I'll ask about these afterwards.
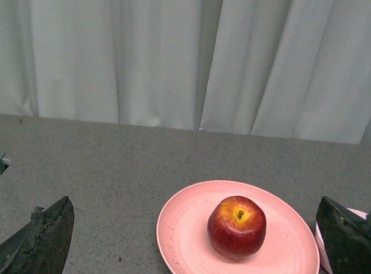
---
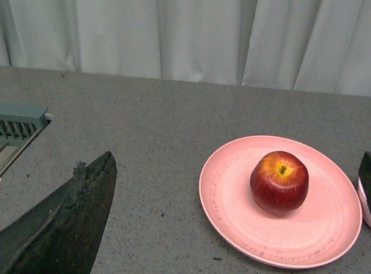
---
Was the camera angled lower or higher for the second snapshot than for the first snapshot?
lower

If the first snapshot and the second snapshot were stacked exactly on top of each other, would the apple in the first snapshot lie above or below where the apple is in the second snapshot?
below

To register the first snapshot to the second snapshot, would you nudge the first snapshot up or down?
up

